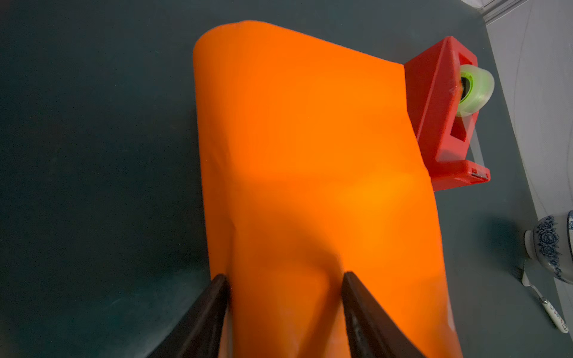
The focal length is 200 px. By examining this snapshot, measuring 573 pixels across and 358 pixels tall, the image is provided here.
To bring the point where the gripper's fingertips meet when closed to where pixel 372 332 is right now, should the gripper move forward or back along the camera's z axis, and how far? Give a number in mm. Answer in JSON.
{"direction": "back", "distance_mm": 26}

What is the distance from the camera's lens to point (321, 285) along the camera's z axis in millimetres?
88

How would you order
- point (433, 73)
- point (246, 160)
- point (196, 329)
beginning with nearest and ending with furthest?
point (196, 329) → point (246, 160) → point (433, 73)

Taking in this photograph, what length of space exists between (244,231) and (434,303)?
119 millimetres

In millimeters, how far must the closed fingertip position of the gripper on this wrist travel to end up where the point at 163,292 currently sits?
85

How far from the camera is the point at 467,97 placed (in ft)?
0.673

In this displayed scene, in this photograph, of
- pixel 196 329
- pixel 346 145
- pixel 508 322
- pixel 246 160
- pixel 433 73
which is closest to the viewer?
pixel 196 329

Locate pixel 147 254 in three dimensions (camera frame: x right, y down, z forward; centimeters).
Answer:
(-8.6, 4.9, 12.7)

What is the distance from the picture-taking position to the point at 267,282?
8.2 centimetres

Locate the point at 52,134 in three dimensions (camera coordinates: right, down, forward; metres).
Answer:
(-0.135, -0.020, 0.117)

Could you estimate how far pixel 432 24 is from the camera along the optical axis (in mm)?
353

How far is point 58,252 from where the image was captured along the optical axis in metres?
0.110

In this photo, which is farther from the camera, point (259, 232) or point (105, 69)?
point (105, 69)

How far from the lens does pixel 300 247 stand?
8.8cm

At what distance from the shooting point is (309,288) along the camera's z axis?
0.086 m

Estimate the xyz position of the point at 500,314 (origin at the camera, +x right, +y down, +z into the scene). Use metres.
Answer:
(0.315, 0.193, 0.291)

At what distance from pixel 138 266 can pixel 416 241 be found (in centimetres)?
17.0

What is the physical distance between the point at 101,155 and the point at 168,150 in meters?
0.037

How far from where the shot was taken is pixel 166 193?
0.449 feet

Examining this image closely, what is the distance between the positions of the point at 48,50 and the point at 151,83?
55mm

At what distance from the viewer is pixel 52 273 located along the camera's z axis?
0.354 feet

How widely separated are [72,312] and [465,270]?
400 mm

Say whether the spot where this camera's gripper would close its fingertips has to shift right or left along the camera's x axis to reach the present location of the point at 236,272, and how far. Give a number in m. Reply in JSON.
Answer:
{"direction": "left", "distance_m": 0.019}

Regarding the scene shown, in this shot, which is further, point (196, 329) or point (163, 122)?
point (163, 122)

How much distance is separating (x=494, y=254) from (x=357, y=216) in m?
0.372

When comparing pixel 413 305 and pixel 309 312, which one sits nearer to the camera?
pixel 309 312

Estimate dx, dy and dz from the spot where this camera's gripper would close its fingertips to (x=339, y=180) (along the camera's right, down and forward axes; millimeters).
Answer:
(29, -47, 8)
